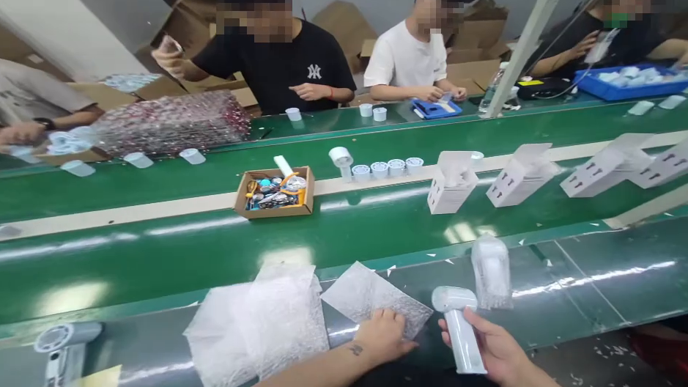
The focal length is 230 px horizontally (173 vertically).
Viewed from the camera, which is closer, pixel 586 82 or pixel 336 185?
pixel 336 185

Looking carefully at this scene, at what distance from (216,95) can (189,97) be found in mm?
110

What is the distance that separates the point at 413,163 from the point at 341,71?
78.6 cm

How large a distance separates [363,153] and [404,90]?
43.0 centimetres

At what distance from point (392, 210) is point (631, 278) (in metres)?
0.612

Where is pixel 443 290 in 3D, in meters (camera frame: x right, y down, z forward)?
(0.178, 0.230, 0.378)

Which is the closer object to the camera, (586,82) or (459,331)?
(459,331)

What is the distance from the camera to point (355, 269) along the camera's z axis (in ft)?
1.713

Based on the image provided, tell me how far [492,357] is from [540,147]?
54.1cm

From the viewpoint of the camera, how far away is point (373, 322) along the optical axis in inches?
16.11

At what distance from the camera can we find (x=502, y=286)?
428 millimetres

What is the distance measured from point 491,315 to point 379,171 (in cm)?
58.6

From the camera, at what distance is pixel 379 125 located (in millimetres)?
1038

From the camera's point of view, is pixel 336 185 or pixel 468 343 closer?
pixel 468 343

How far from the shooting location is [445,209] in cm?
59.8

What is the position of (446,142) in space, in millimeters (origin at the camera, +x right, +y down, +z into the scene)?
(544, -359, 1176)

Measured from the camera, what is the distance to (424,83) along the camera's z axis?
1.196 meters

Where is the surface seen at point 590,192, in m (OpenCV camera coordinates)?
(0.727, -0.008, 0.581)

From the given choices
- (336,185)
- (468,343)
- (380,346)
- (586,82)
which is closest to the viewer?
(468,343)

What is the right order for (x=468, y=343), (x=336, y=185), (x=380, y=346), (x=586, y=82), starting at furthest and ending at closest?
(x=586, y=82) > (x=336, y=185) > (x=380, y=346) > (x=468, y=343)

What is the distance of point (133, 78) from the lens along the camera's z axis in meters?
2.164

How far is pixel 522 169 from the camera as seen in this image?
500 millimetres

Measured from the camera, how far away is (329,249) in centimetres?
74.0
